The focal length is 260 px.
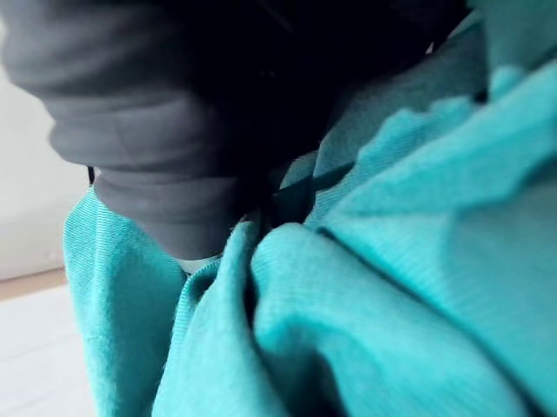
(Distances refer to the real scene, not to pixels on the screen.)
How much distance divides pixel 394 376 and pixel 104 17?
0.228 feet

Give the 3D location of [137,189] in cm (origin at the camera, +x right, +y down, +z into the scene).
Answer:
(-3.6, -0.8, 7.0)

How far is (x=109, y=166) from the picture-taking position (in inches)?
2.62

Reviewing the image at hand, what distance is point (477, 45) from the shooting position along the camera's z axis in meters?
0.07

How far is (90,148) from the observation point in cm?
6.3

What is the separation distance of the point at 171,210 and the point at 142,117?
23 millimetres

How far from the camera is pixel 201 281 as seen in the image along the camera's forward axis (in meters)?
0.06

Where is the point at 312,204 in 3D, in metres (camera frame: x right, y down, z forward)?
(0.010, -0.003, 0.068)

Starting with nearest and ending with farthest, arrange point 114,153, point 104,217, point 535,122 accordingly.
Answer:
1. point 535,122
2. point 114,153
3. point 104,217

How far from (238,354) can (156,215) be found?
1.74 inches

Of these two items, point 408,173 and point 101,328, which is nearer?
point 408,173

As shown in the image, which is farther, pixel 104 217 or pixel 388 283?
pixel 104 217

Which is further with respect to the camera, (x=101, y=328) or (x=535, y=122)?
(x=101, y=328)

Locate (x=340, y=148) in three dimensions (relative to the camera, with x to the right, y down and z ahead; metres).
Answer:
(0.018, -0.018, 0.069)

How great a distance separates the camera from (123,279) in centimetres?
8.7

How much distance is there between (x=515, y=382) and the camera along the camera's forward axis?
31 millimetres

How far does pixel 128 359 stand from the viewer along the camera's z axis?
0.09 metres

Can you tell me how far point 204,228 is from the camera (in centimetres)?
7.0

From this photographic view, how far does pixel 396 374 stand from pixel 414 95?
64 mm

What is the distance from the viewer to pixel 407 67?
0.07m

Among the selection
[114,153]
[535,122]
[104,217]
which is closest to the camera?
[535,122]

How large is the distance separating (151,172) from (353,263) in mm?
52
